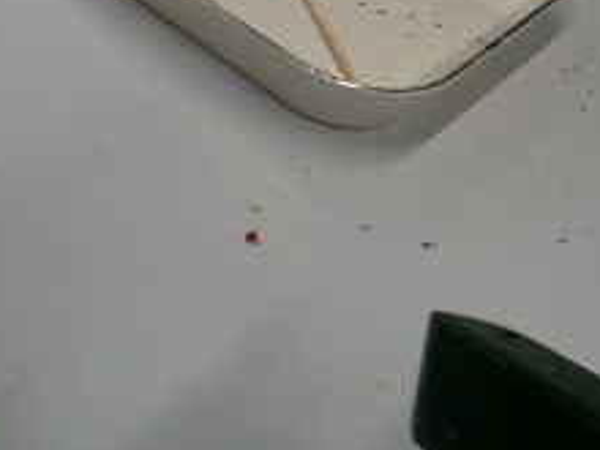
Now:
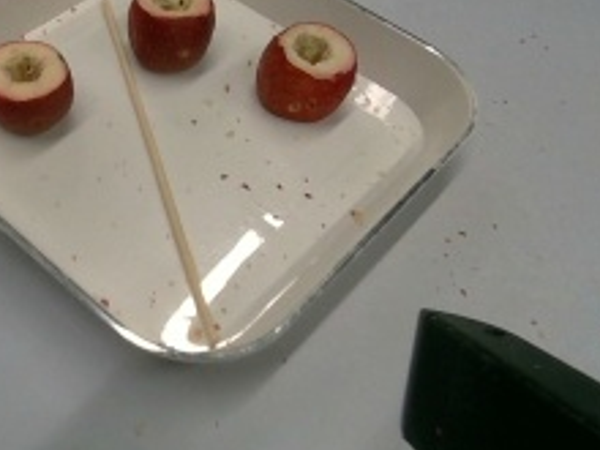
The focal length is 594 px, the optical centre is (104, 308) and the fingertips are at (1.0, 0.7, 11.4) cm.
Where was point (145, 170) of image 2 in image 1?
out of view
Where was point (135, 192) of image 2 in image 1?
[283, 5]
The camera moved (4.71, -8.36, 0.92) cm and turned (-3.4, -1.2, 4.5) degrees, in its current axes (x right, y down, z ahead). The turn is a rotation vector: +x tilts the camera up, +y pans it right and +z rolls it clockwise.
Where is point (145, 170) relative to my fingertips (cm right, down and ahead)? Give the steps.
In image 1: out of view, so can't triangulate
Depth ≈ 18.7 cm
Right of the camera = (x - centre x) × depth / focal length = (145 - 104) × 18.7 / 594 = 1.3 cm
Down from the camera = (y - centre y) × depth / focal length = (170 - 308) × 18.7 / 594 = -4.3 cm
Offset = (right, down, depth) - fingertips = (1.3, -4.3, 18.7) - (1.0, 0.7, 11.4) = (0.3, -5.0, 7.3) cm
Between the fingers? no
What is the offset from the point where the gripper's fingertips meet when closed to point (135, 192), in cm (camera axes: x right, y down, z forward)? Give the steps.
In image 1: (283, 5)
Lens distortion: small
Without the rotation = (283, 5) rotated by (3.4, 1.2, -4.5) degrees = (276, -57)
Disparity in y = -57 - 192 = -249 px
Pixels from centre = -57 - 308 = -365 px
Depth = (focal length × move down - pixels from centre × move ahead) / disparity = (594 × (-8.36) - (-365) × 0.92) / (-249) = (-4965.84 - (-335.8)) / (-249) = -4630.04 / (-249) = 18.6 cm
Right of the camera = (x - centre x) × depth / focal length = (135 - 104) × 18.6 / 594 = 1.0 cm
Down from the camera = (y - centre y) × depth / focal length = (192 - 308) × 18.6 / 594 = -3.6 cm
Offset = (right, down, depth) - fingertips = (1.0, -3.6, 18.6) - (1.0, 0.7, 11.4) = (0.0, -4.3, 7.2) cm
Between the fingers? no
